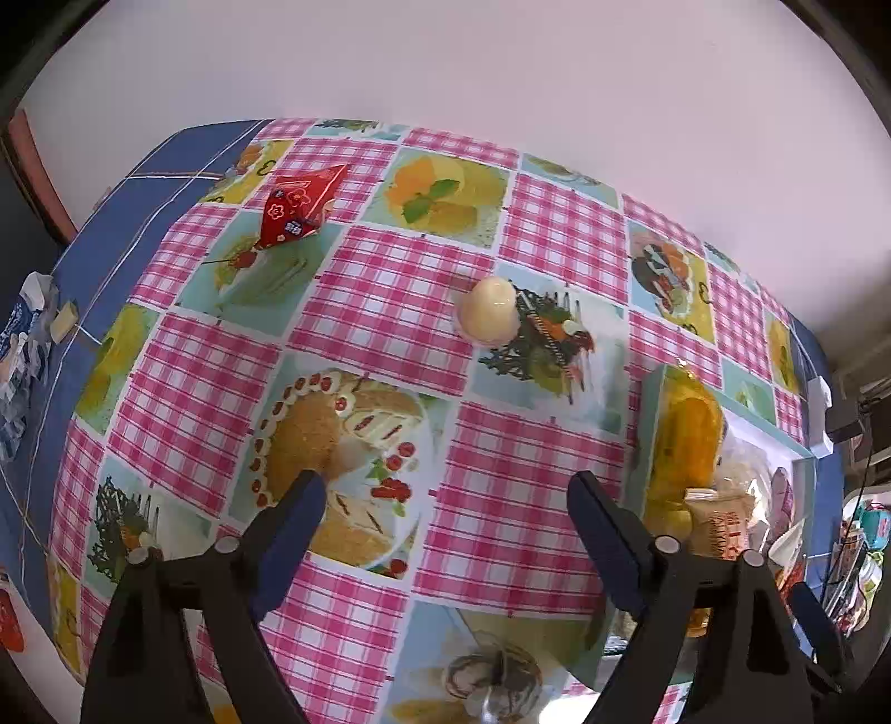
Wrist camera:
A list of the two items meant to run from right to left was accidentally written left to right. Which item heads that mistaken list, the triangular packet at 297,202 or the pale jelly cup? -> the triangular packet
Using screen coordinates where y increases downward, is the dy needed to move a cursor from the triangular packet at 297,202 to the pale jelly cup positive or negative? -> positive
In a Ken Burns effect going from the triangular packet at 297,202 to the pale jelly cup, does the view drift right or left? -> right
